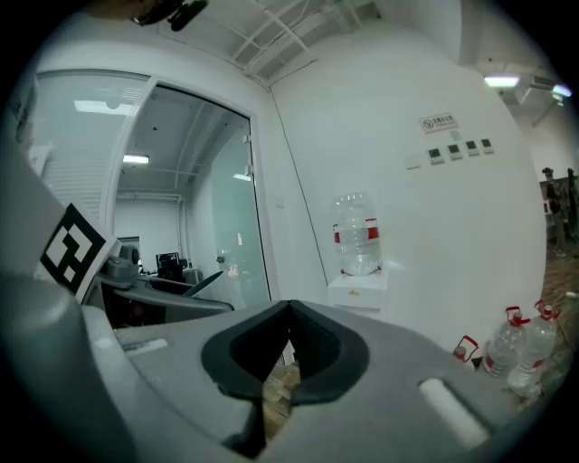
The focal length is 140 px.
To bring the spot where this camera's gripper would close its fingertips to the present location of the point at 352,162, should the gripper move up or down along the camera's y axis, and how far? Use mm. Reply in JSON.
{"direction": "up", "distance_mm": 547}

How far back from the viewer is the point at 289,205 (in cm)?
123.3

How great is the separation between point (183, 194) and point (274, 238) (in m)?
4.094

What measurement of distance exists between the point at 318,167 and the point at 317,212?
36.3 cm

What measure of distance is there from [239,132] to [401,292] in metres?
2.019

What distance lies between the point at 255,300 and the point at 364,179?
132.7cm

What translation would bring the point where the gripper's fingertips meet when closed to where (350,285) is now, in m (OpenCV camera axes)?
(0.323, 0.230, 0.544)

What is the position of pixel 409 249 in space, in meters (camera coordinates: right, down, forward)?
(0.731, 0.110, 0.677)

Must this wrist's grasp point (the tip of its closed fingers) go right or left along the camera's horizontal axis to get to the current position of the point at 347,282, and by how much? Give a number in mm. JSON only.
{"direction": "right", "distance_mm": 323}

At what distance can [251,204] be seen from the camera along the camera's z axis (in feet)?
3.637

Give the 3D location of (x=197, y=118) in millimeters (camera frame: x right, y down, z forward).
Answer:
(-1682, -2051, 1784)

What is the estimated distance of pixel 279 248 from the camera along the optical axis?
1131 millimetres

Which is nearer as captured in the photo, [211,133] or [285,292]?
[285,292]

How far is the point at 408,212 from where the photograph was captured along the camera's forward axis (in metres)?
0.675

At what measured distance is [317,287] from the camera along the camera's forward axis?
3.524 ft

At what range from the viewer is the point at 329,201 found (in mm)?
993

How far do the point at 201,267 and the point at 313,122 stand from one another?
3.586m

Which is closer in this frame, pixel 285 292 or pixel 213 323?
pixel 213 323

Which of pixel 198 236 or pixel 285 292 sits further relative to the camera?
pixel 198 236

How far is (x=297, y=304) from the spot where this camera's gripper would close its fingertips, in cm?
1.7

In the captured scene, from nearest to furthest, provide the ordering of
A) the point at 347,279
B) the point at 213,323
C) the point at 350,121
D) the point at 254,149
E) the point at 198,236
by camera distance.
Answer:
the point at 213,323 → the point at 347,279 → the point at 350,121 → the point at 254,149 → the point at 198,236

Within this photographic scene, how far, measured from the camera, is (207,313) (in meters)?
0.090

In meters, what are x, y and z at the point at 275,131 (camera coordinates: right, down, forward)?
(-0.161, -1.112, 1.322)

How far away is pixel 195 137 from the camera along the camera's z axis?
213.8 cm

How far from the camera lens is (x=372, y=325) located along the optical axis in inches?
2.33

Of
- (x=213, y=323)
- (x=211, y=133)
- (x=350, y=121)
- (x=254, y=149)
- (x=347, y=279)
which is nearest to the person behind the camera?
(x=213, y=323)

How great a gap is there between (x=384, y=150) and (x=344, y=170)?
31.5 centimetres
